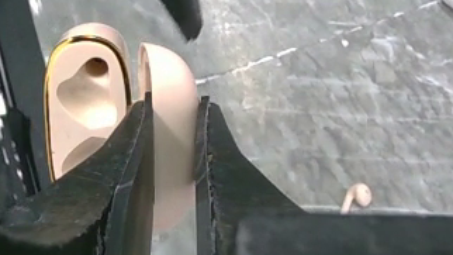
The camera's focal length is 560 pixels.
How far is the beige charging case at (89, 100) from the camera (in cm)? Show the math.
Physical span ≈ 2.3 cm
Edges: (45, 103), (130, 99)
Apparent span = √((130 - 45)² + (103 - 99)²) = 85 px
Distance from the camera = focal length · physical span / apparent span = 560 · 2.3 / 85 = 15.2 cm
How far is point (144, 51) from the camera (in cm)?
14.6
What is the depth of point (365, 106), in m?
0.467
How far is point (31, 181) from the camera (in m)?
0.462
